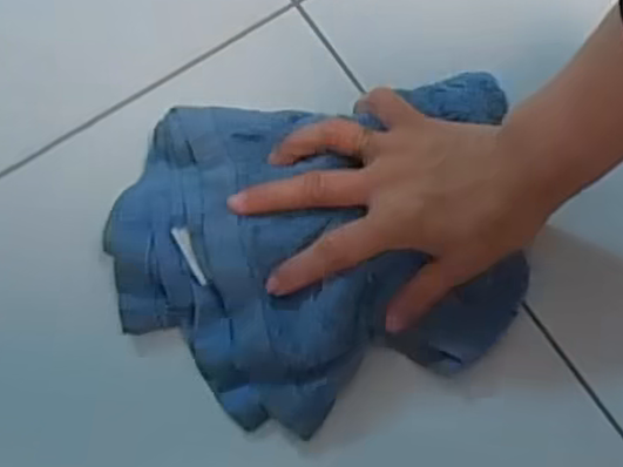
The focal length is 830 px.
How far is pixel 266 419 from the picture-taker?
442mm

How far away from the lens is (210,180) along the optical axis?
45.6 centimetres

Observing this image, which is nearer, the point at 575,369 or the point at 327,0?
the point at 575,369

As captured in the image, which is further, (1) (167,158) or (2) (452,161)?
(1) (167,158)

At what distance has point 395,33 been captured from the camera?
0.515 m

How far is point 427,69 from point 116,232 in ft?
0.695

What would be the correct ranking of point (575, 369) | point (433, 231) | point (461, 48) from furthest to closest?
point (461, 48)
point (575, 369)
point (433, 231)

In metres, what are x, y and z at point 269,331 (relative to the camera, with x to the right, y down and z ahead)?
(-0.022, 0.051, 0.433)

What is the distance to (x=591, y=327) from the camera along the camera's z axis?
1.509ft

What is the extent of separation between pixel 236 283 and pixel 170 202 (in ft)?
0.193

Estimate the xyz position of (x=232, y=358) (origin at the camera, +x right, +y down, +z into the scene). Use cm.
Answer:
(-4.1, 6.6, 43.6)

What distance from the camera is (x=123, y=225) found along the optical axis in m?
0.453

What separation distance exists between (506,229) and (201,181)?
0.166m

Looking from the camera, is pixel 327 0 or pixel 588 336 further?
pixel 327 0

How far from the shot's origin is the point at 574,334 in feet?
1.513

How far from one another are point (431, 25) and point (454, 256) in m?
0.170

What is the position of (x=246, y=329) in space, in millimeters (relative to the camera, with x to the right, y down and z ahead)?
(-34, 50, 435)

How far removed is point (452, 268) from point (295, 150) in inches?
4.14

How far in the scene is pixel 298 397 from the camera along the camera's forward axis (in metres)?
0.435

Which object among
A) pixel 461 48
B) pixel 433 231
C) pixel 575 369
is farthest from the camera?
pixel 461 48

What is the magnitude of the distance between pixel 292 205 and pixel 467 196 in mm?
93

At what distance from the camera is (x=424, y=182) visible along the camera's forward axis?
16.29 inches

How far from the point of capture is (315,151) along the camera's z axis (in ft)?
1.457
